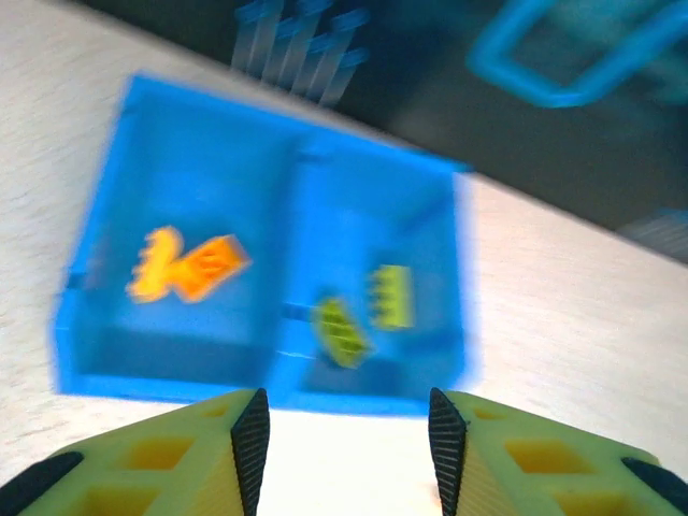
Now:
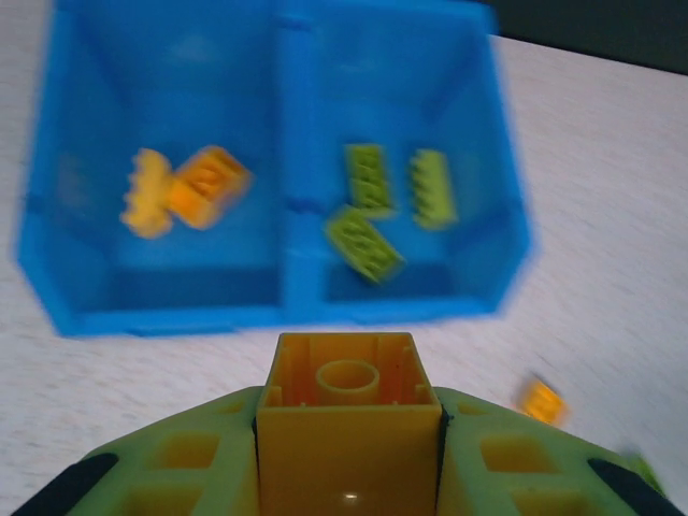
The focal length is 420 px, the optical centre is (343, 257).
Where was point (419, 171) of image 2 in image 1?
[386, 281]
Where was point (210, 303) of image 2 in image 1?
[190, 372]
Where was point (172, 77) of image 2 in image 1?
[193, 166]
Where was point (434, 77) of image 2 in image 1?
[411, 205]
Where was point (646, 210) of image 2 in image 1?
[562, 336]
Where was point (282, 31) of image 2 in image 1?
[300, 161]
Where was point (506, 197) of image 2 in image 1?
[457, 322]
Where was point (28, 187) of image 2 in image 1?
[72, 265]
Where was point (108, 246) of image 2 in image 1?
[109, 310]
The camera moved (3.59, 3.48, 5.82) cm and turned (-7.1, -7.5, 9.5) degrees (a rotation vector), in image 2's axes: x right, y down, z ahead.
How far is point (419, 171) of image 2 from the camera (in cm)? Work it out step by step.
Match in image 1: (386, 281)
Lens distortion: small
Without the rotation = (386, 281) rotated by (7.1, 7.5, -9.5) degrees = (442, 217)
Disparity in y = 217 − 171 = 46 px
Pixels from centre = 217 − 257 = -40 px
Depth = (focal length × move down − pixels from centre × move ahead) ÷ disparity = (420 × 3.48 − (-40) × 5.82) ÷ 46 = (1461.6 − (-232.8)) ÷ 46 = 1694.4 ÷ 46 = 36.8 cm
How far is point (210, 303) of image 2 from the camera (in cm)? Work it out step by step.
Match in image 1: (190, 372)
Lens distortion: small
Without the rotation = (190, 372) rotated by (7.1, 7.5, -9.5) degrees = (268, 332)
Disparity in x = 268 − 210 = 58 px
Pixels from centre = 268 − 343 = -75 px
Depth = (focal length × move right − pixels from centre × move ahead) ÷ disparity = (420 × 3.59 − (-75) × 5.82) ÷ 58 = (1507.8 − (-436.5)) ÷ 58 = 1944.3 ÷ 58 = 33.5 cm
